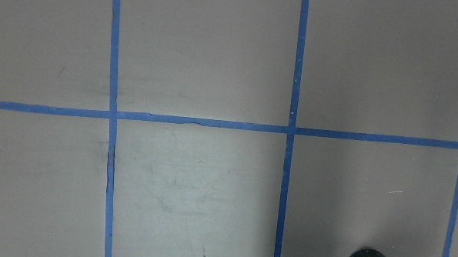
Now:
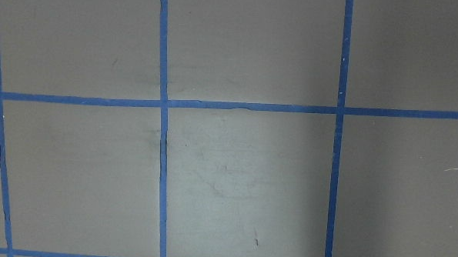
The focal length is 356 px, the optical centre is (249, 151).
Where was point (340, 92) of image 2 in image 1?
[292, 112]
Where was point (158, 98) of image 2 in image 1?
[107, 108]
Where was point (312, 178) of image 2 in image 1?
[261, 195]
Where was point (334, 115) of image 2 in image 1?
[285, 135]
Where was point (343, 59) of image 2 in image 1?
[295, 80]
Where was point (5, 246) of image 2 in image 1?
out of view
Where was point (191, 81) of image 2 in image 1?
[142, 93]
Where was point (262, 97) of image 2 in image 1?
[214, 113]
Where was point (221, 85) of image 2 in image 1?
[173, 98]
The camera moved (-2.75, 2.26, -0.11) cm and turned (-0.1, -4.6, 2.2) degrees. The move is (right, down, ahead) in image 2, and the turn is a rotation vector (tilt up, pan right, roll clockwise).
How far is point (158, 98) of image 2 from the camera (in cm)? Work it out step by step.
Same point in image 1: (107, 108)
Lens distortion: small
Corrected for the turn = (107, 108) rotated by (0.1, 4.6, -2.2) degrees = (138, 113)
Parallax in x = 138 − 158 = -20 px
Pixels from centre = 138 − 249 = -111 px
Depth = (focal length × move right − pixels from centre × move ahead) / parallax = (356 × (-2.75) − (-111) × (-0.11)) / (-20) = (-979 − 12.21) / (-20) = -991.21 / (-20) = 49.6 cm
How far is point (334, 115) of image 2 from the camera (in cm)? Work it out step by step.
Same point in image 1: (285, 135)
Lens distortion: small
Corrected for the turn = (285, 135) rotated by (0.1, 4.6, -2.2) degrees = (314, 132)
Parallax in x = 314 − 334 = -20 px
Pixels from centre = 314 − 249 = 65 px
Depth = (focal length × move right − pixels from centre × move ahead) / parallax = (356 × (-2.75) − 65 × (-0.11)) / (-20) = (-979 − (-7.15)) / (-20) = -971.85 / (-20) = 48.6 cm
